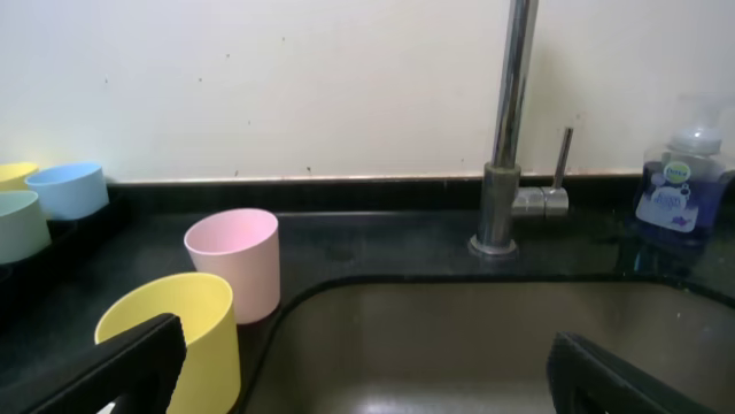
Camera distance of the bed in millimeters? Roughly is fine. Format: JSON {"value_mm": null}
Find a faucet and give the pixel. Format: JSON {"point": [504, 127]}
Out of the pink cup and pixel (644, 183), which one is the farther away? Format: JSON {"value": "pixel (644, 183)"}
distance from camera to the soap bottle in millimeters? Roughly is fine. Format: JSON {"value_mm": 397}
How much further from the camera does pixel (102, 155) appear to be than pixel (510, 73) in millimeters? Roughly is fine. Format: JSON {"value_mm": 152}
